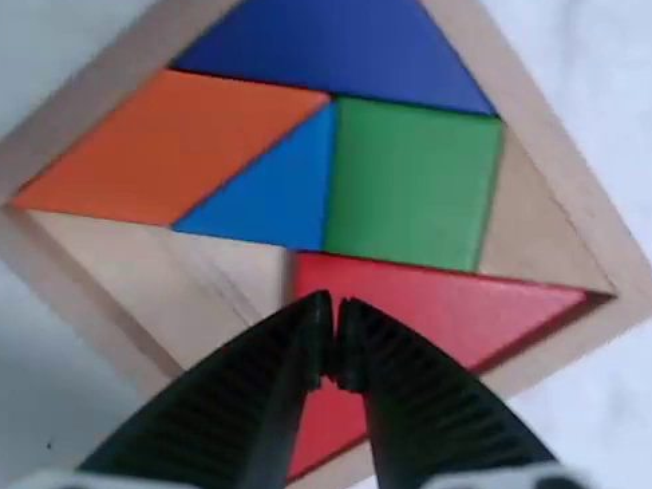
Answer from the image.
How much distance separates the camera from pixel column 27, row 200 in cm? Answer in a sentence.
Relative to the camera, pixel column 27, row 200 sits at a depth of 15.0cm.
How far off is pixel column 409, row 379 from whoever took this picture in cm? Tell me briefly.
Pixel column 409, row 379 is at a depth of 10.1cm.
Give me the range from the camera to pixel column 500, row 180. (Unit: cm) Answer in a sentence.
The distance between the camera and pixel column 500, row 180 comes out to 14.2cm.
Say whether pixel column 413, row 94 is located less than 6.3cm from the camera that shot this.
no
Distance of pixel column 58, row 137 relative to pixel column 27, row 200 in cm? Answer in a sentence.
The actual distance between pixel column 27, row 200 and pixel column 58, row 137 is close to 1.9cm.
